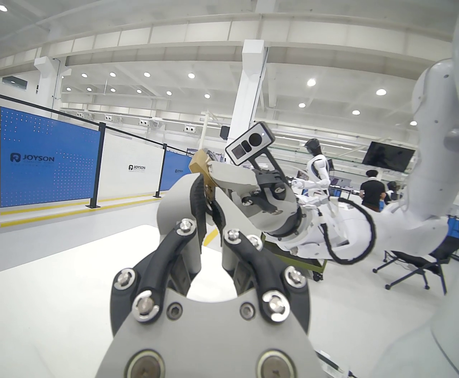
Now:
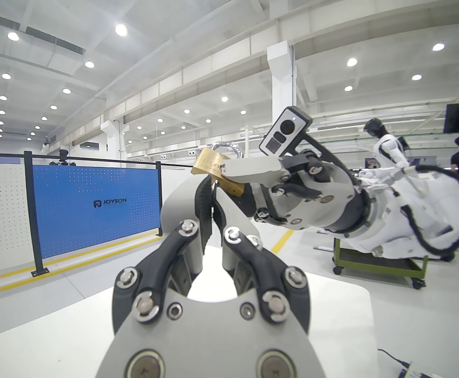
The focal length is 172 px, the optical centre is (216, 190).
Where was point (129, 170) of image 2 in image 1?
[64, 124]
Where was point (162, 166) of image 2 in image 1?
[106, 130]
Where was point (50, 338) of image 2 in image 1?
out of view
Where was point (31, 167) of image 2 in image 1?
out of view
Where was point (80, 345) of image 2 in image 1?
[0, 322]
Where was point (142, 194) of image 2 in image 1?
[75, 157]
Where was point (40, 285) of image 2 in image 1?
out of view
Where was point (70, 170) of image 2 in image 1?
out of view
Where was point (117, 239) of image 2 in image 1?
[35, 204]
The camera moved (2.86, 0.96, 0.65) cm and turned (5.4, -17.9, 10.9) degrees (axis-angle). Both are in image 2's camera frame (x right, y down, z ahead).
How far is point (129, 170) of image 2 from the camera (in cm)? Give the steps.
In image 1: (64, 124)
Lens distortion: too large to triangulate
Depth by eye ~ 226.9 cm
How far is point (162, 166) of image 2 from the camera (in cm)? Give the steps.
In image 1: (106, 130)
Lens distortion: small
With the camera's turn undone = (106, 130) rotated by (-5.4, 17.9, -10.9) degrees = (166, 168)
Parallax in x = 166 - 162 = 4 px, too small to triangulate
Depth by eye ~ 272.6 cm
